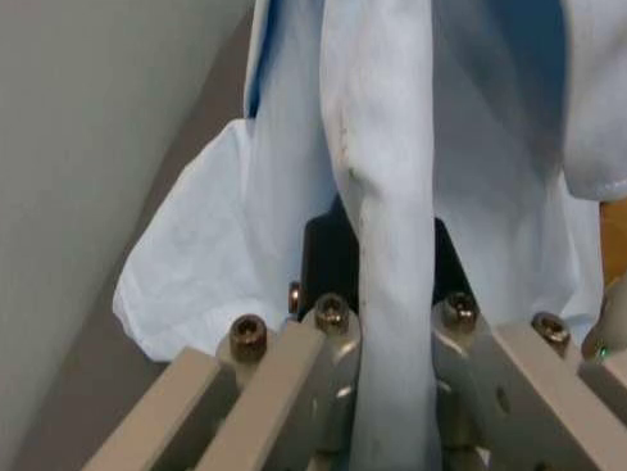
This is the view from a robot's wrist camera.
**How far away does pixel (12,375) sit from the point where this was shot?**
50.8 centimeters

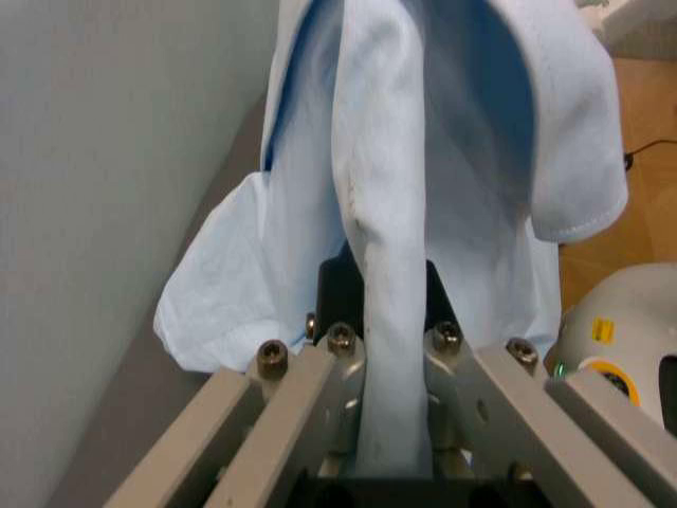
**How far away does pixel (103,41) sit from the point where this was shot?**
49.2 centimeters

